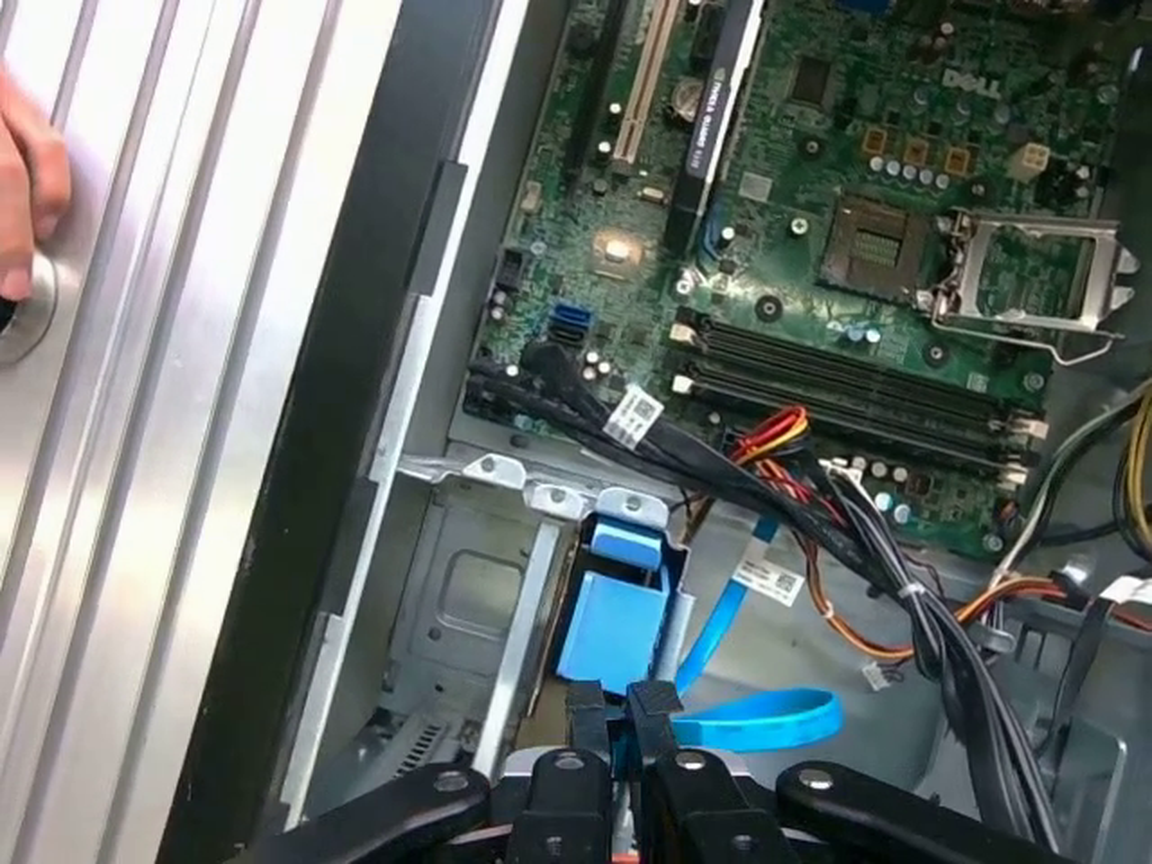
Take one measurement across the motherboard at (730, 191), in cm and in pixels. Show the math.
True span ≈ 24.4 cm
Endpoints: (537, 134), (1083, 295)
Apparent span = √((1083 - 537)² + (295 - 134)²) = 569 px
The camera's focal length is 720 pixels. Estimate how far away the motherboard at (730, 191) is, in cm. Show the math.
Depth = focal length × true span / apparent span = 720 × 24.4 / 569 = 30.9 cm
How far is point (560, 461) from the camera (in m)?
0.325
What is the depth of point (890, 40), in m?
0.317
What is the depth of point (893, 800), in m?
0.102
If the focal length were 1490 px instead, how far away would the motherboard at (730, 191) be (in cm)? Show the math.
Depth = focal length × true span / apparent span = 1490 × 24.4 / 569 = 63.9 cm
